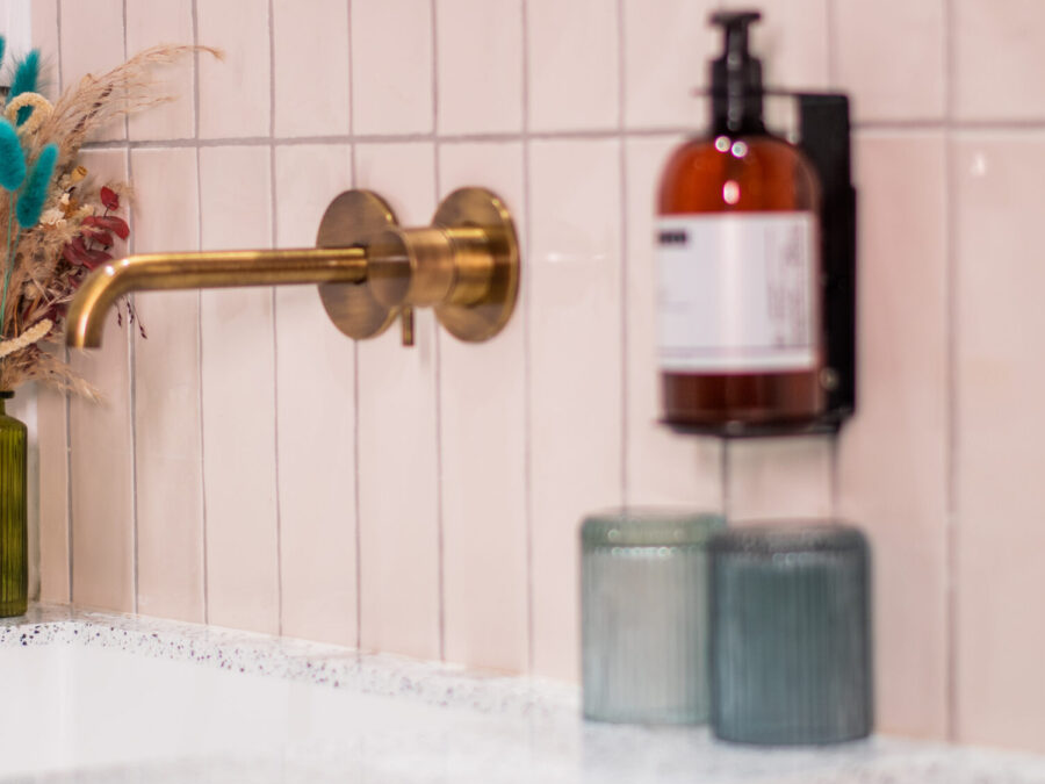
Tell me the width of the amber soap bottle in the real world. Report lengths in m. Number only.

0.08

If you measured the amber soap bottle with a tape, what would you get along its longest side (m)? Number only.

0.19

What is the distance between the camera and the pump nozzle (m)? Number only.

1.30

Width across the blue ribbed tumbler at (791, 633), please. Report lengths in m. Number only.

0.07

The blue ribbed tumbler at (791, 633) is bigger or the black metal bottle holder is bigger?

black metal bottle holder

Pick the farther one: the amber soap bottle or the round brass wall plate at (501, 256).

round brass wall plate

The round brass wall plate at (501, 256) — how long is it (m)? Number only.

0.08

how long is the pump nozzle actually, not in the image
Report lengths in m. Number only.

0.06

